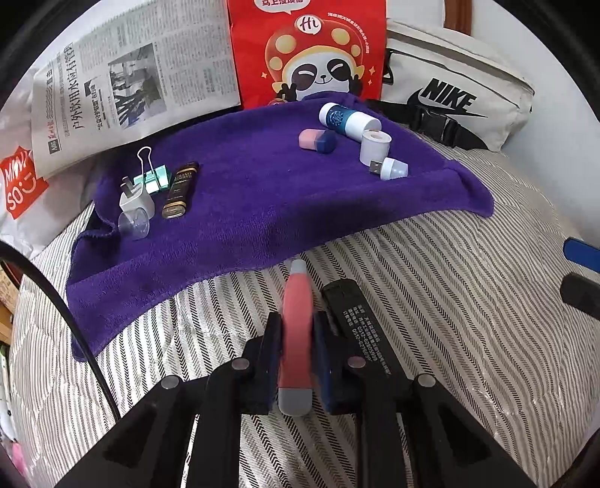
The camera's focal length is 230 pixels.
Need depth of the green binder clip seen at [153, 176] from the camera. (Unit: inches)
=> 7.7 in.
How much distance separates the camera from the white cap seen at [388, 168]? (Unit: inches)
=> 6.8 in.
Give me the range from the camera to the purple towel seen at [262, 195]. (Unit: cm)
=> 18.5 cm.
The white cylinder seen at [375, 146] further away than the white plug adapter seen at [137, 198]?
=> Yes.
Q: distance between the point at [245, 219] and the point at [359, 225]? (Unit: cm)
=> 7.9 cm.
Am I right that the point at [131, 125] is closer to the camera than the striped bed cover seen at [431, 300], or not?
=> No.
